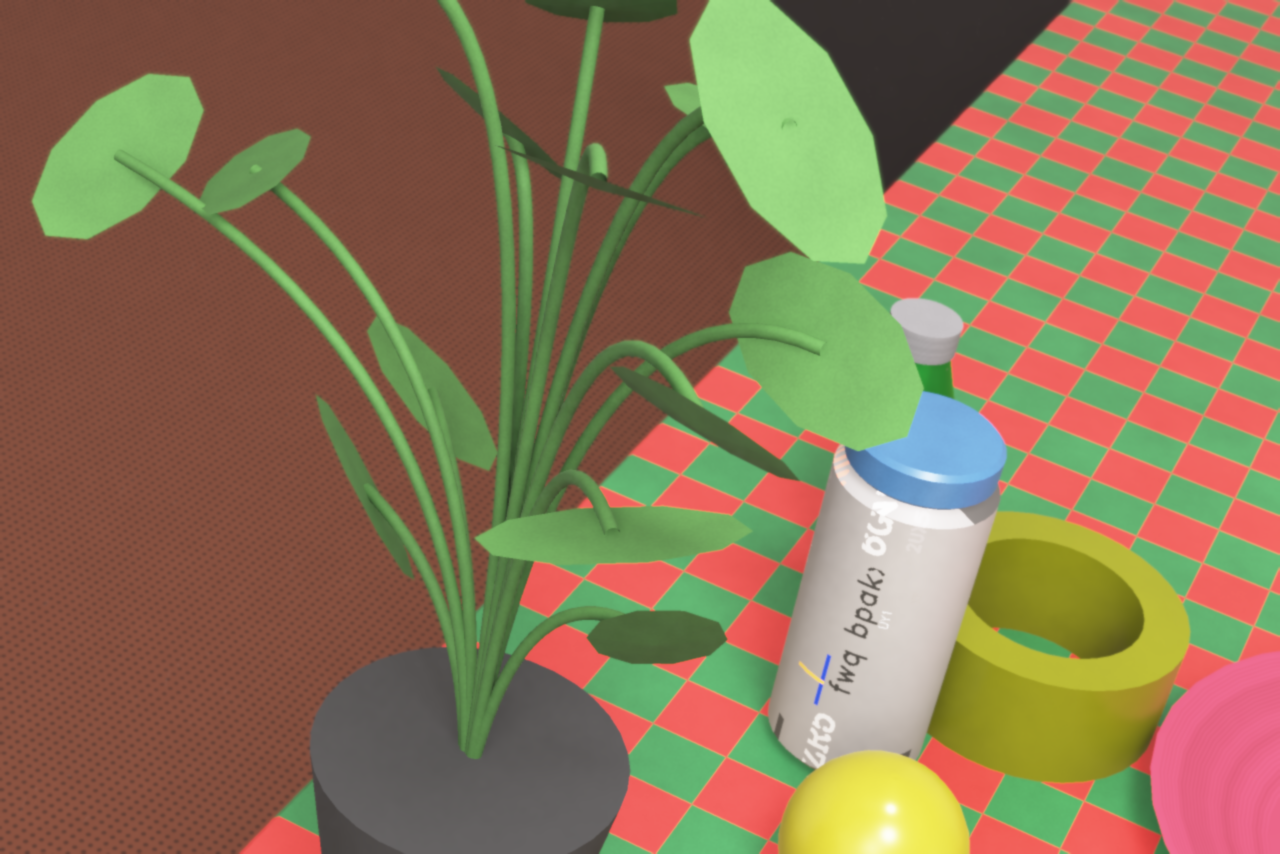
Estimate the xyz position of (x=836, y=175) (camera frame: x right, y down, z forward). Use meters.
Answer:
(0.044, -0.056, 0.510)

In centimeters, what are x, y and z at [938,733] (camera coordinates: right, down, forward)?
(11.8, 12.1, 89.9)

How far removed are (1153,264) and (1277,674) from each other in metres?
0.380

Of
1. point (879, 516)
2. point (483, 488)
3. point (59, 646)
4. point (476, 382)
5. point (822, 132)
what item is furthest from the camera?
point (476, 382)

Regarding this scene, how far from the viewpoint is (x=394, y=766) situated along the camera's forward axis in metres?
0.705

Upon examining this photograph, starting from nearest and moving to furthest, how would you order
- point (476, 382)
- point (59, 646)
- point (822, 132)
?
point (822, 132)
point (59, 646)
point (476, 382)

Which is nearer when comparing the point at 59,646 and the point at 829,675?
the point at 829,675

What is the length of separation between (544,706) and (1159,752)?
0.276 m

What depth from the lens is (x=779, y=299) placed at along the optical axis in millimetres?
590

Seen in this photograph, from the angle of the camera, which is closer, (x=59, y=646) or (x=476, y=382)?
(x=59, y=646)

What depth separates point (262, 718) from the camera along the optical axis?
1.945 m

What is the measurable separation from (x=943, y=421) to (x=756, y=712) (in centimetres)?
15.2

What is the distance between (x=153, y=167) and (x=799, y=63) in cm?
27.2

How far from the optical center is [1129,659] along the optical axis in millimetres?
885

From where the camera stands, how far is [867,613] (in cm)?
82.2

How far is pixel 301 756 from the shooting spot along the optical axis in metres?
1.914

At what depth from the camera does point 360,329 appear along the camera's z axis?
8.125 ft

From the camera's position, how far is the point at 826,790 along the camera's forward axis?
778mm

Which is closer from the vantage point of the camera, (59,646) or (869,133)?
(869,133)

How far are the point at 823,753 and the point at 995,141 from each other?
604mm

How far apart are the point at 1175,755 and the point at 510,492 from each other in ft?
1.157

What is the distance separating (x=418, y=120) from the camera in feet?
9.533

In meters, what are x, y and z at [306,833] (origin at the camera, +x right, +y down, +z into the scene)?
(-0.117, 0.143, 0.801)
